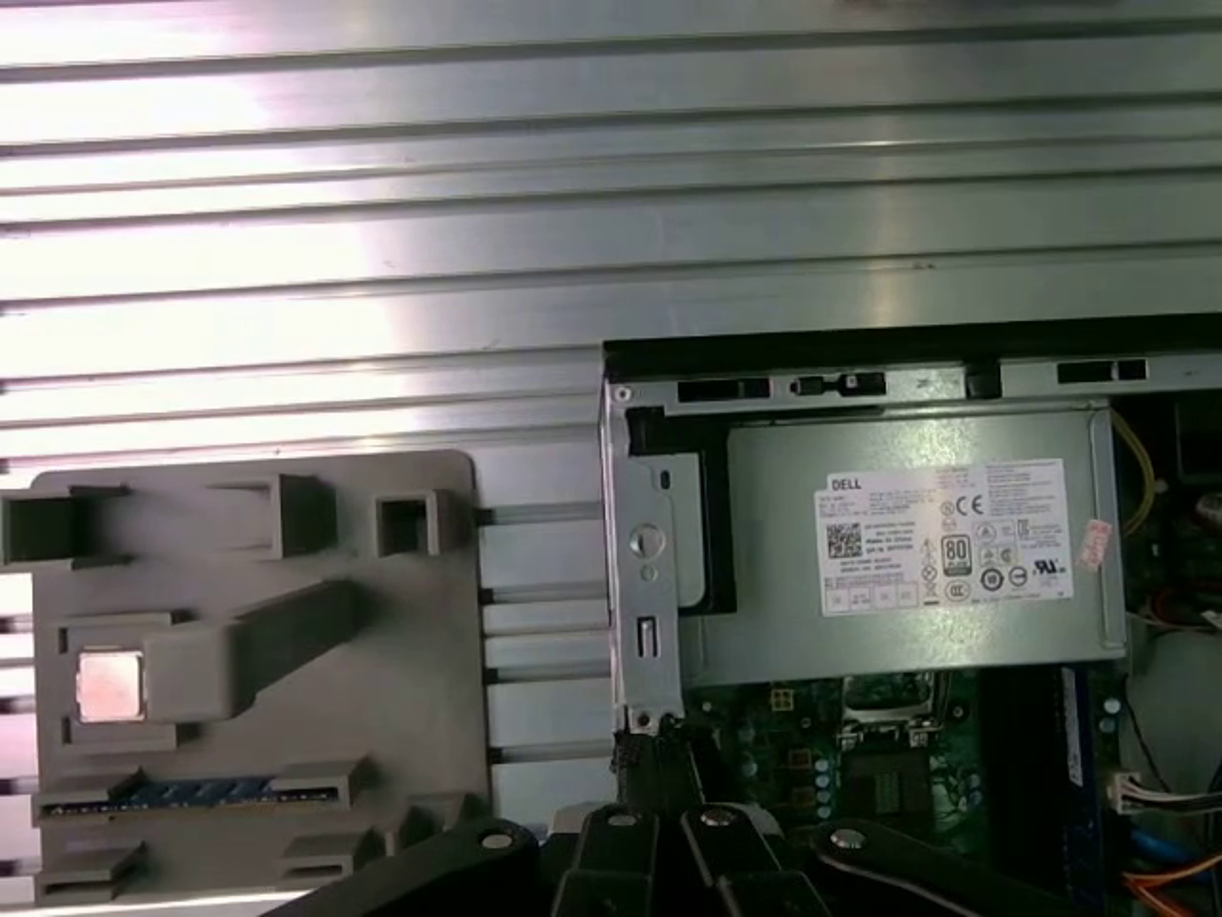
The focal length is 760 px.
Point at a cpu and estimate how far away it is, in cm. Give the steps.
Position in the image: (107, 681)
Edges: (109, 650), (109, 721)
Span in the image = 721 − 650 = 71 px
Physical span ≈ 3.3 cm
Depth = focal length × physical span / span in the image = 760 × 3.3 / 71 = 35.3 cm
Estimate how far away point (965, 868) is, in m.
0.096
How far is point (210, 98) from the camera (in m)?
0.386
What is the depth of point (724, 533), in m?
0.214
